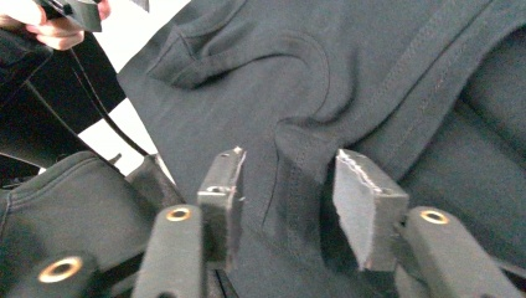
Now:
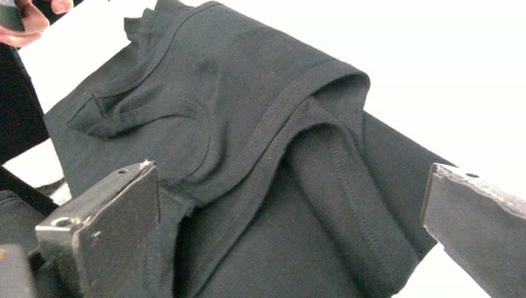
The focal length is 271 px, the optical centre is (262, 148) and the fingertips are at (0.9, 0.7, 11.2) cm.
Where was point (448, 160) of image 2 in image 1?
out of view
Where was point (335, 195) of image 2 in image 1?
out of view
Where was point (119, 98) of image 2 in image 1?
[206, 39]
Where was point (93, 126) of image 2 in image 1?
[180, 71]
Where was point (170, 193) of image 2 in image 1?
[305, 129]
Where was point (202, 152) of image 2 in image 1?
[321, 89]
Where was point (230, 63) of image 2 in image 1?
out of view
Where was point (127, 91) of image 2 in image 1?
[214, 30]
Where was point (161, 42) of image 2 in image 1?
out of view
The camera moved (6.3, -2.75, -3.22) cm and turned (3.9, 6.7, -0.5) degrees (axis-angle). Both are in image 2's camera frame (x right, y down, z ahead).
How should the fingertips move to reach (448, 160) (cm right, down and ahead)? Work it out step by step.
Match in image 1: out of view, so can't triangulate
Depth by eye ~ 15.4 cm
Right of the camera ~ 10.7 cm
Down from the camera ~ 0.6 cm
Offset = (right, down, depth) - fingertips = (10.7, 0.6, 15.4) - (0.9, 0.7, 11.2) = (9.8, -0.1, 4.2) cm
Would the fingertips close on that exact spot? no
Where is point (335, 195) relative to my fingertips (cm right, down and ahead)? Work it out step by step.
Match in image 1: out of view, so can't triangulate
Depth by eye ~ 15.1 cm
Right of the camera = (x - centre x) * depth / focal length = (335 - 262) * 15.1 / 271 = 4.1 cm
Down from the camera = (y - centre y) * depth / focal length = (195 - 148) * 15.1 / 271 = 2.6 cm
Offset = (right, down, depth) - fingertips = (4.1, 2.6, 15.1) - (0.9, 0.7, 11.2) = (3.2, 1.9, 3.9) cm
Would the fingertips close on that exact spot? no
